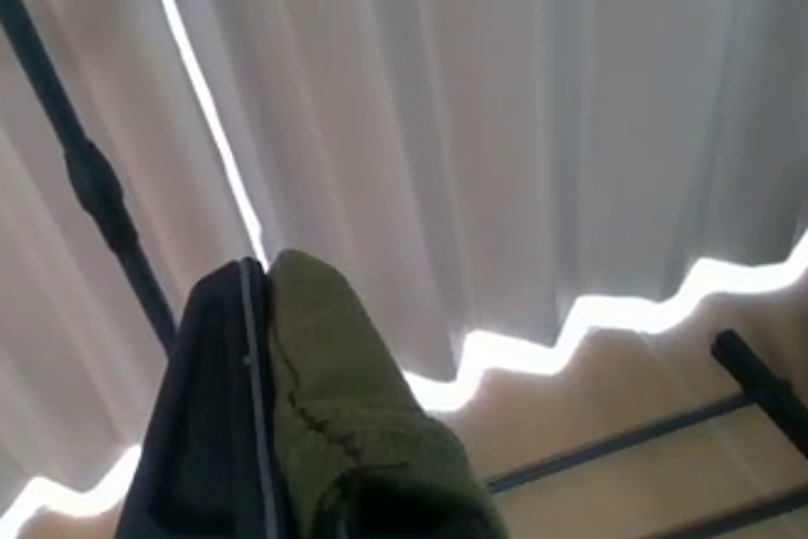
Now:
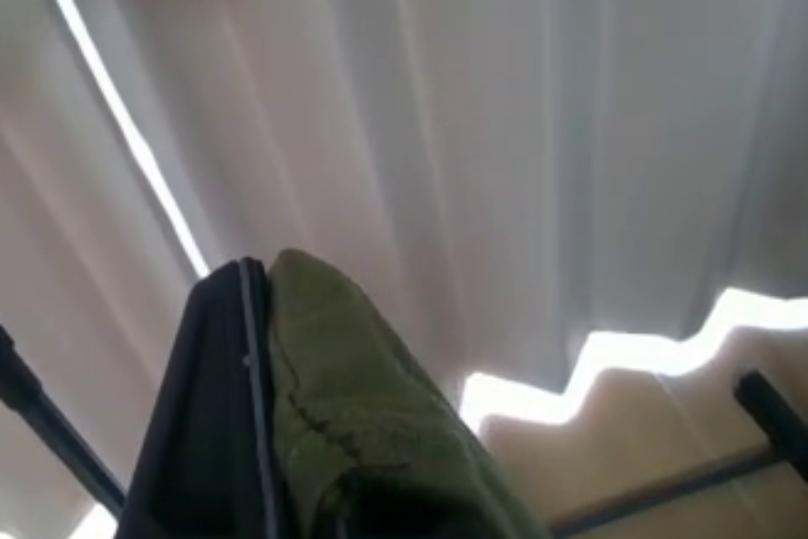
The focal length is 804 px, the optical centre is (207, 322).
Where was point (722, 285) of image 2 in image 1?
[695, 255]
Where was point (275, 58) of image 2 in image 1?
[319, 20]
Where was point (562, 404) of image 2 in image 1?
[553, 356]
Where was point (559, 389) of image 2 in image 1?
[550, 343]
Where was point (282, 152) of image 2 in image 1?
[320, 105]
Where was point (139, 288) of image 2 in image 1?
[191, 226]
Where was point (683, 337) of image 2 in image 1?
[661, 299]
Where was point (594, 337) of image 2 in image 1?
[582, 300]
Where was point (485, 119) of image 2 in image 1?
[491, 83]
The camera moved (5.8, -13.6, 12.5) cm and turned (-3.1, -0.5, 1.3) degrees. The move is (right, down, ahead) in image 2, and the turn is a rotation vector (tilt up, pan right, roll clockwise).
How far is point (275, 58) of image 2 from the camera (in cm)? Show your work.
Match in image 1: (319, 20)
Lens distortion: small
With the camera's turn undone = (319, 20) rotated by (3.1, 0.5, -1.3) degrees = (321, -34)
Disparity in y = -34 - 58 = -92 px
Pixels from centre = -34 - 322 = -356 px
Depth = (focal length * move down - pixels from centre * move ahead) / disparity = (804 * (-13.6) - (-356) * 12.5) / (-92) = (-10934.4 - (-4450)) / (-92) = -6484.4 / (-92) = 70.5 cm
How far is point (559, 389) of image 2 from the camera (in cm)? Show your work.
Match in image 1: (550, 343)
Lens distortion: small
With the camera's turn undone = (550, 343) rotated by (3.1, 0.5, -1.3) degrees = (558, 292)
Disparity in y = 292 - 389 = -97 px
Pixels from centre = 292 - 322 = -30 px
Depth = (focal length * move down - pixels from centre * move ahead) / disparity = (804 * (-13.6) - (-30) * 12.5) / (-97) = (-10934.4 - (-375)) / (-97) = -10559.4 / (-97) = 108.9 cm
